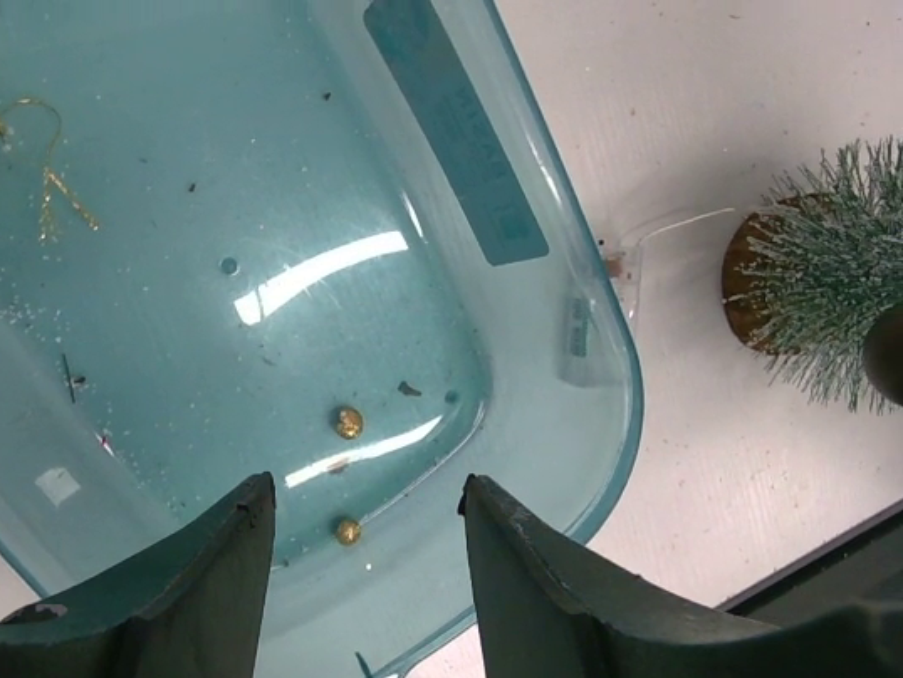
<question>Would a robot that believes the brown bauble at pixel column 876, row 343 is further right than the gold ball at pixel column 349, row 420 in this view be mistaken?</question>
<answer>No</answer>
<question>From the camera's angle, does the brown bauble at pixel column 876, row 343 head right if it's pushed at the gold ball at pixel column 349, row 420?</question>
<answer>No</answer>
